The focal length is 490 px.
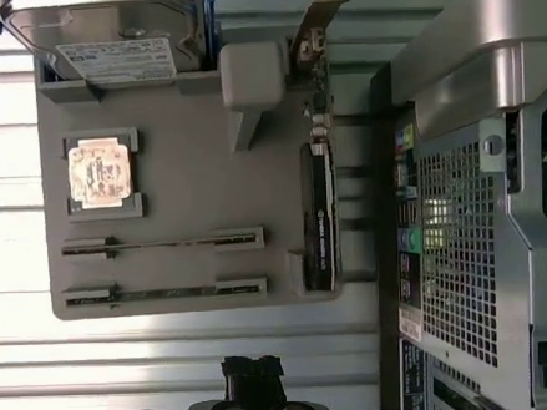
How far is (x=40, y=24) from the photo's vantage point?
9.17 inches

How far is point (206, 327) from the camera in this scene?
36.4 cm

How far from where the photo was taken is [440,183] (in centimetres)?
29.9

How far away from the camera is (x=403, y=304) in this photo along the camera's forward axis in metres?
0.36

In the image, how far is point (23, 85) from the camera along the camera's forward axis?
0.36 metres

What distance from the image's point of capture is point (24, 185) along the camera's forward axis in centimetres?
35.5

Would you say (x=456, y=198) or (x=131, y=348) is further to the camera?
(x=131, y=348)

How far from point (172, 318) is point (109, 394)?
0.08 m

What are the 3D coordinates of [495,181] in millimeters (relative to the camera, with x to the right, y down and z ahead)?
(104, -11, 241)

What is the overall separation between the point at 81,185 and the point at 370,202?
214 millimetres

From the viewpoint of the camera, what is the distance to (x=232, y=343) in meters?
0.37

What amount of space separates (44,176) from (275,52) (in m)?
0.21

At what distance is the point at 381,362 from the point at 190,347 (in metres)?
0.14

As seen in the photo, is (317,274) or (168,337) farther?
(168,337)

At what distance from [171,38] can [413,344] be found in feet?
0.88

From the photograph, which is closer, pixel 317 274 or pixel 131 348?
pixel 317 274

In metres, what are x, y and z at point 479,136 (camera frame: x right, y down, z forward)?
(0.092, -0.031, 0.232)

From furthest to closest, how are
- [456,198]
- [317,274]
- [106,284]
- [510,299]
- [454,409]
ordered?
[106,284], [454,409], [317,274], [456,198], [510,299]

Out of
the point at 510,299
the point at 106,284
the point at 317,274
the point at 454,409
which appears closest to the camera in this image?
the point at 510,299

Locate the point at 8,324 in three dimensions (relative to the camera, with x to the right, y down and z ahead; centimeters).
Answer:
(-20.2, 9.1, 35.0)

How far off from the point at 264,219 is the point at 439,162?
12.6 cm

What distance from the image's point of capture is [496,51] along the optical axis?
0.23m

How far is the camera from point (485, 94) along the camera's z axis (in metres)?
0.24
